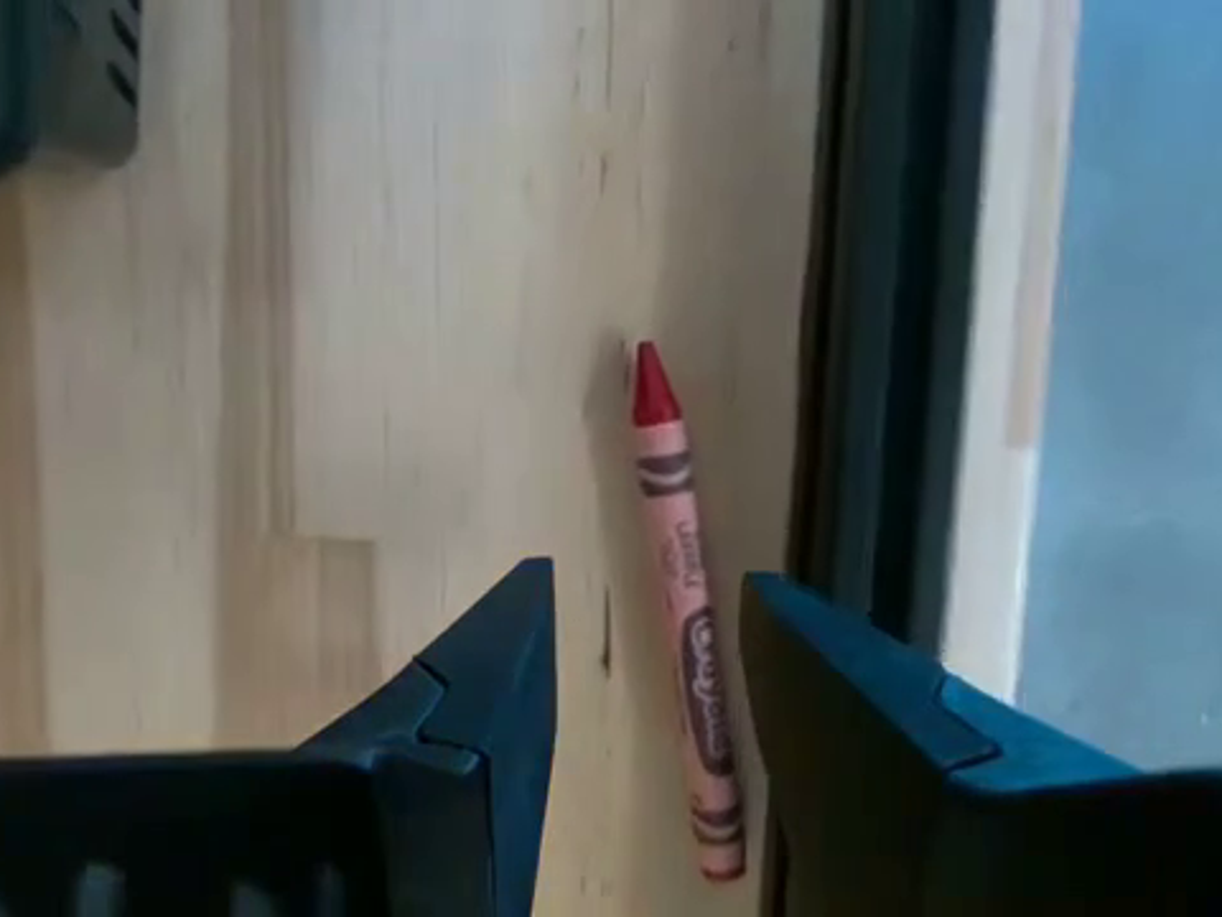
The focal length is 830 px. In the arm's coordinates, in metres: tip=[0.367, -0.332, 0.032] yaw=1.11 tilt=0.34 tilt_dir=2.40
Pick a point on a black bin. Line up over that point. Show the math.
Black bin: pixel (24, 64)
Spot straight below the gripper: (635, 562)
Offset right in the picture ≈ -0.069 m
Offset up in the picture ≈ 0.058 m
Picture right, in the arm's axes = (cos(yaw), sin(yaw)) = (cos(1.11), sin(1.11)) = (0.445, 0.896)
Picture up, in the arm's axes = (-sin(yaw), cos(yaw)) = (-0.896, 0.445)
Move = offset right · picture right + offset up · picture up = -0.069 · (0.445, 0.896) + 0.058 · (-0.896, 0.445) = (-0.083, -0.036) m
Target = tip + move = (0.367, -0.332) + (-0.083, -0.036) = (0.284, -0.368) m
Length of the move = √((-0.083)² + (-0.036)²) = 0.090 m
Lined up before moving (within 0.02 m)? 0.090 ≥ 0.02, so no
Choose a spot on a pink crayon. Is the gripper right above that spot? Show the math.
Pink crayon: pixel (658, 416)
Spot straight below the gripper: (635, 562)
Offset right in the picture ≈ 0.002 m
Offset up in the picture ≈ 0.025 m
Picture right, in the arm's axes = (cos(yaw), sin(yaw)) = (cos(1.11), sin(1.11)) = (0.445, 0.896)
Picture up, in the arm's axes = (-sin(yaw), cos(yaw)) = (-0.896, 0.445)
Move = offset right · picture right + offset up · picture up = 0.002 · (0.445, 0.896) + 0.025 · (-0.896, 0.445) = (-0.022, 0.013) m
Target = tip + move = (0.367, -0.332) + (-0.022, 0.013) = (0.345, -0.319) m
Length of the move = √((-0.022)² + 0.013²) = 0.026 m
Lined up (within 0.02 m)? 0.026 ≥ 0.02, so no
